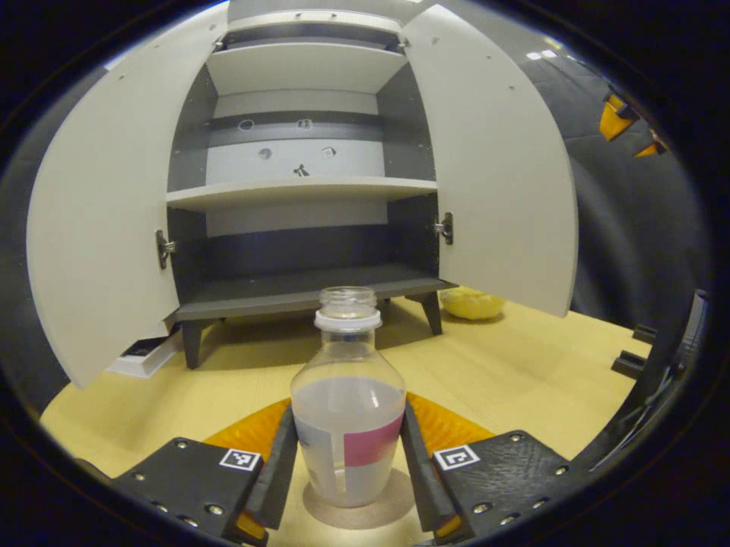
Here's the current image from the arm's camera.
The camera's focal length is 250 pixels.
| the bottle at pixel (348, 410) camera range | 91mm |
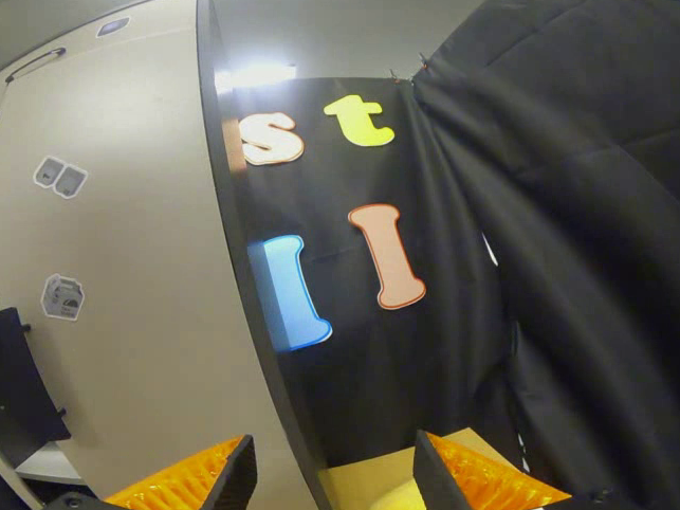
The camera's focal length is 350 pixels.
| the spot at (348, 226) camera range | 879mm |
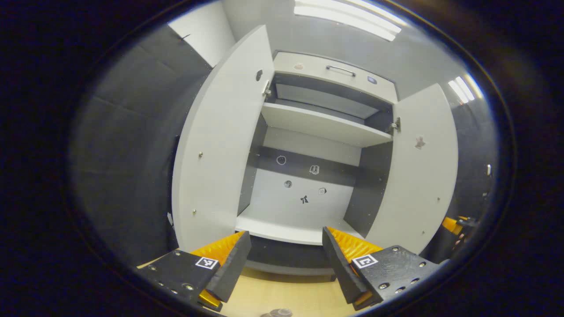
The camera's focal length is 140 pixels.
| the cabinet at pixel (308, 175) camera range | 678mm |
